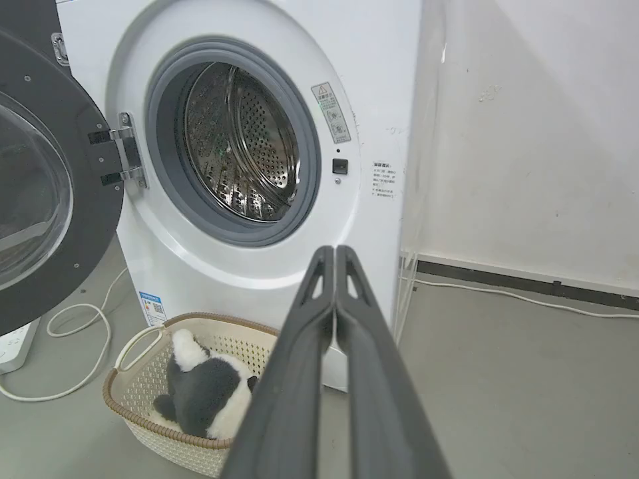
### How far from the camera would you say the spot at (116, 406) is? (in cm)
49.8 cm

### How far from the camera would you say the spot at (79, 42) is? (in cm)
53.8 cm

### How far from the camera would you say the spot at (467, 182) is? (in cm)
89.8 cm

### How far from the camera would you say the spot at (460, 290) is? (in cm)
99.5 cm

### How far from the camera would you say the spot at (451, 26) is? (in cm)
74.9 cm

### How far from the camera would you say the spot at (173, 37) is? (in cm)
48.6 cm

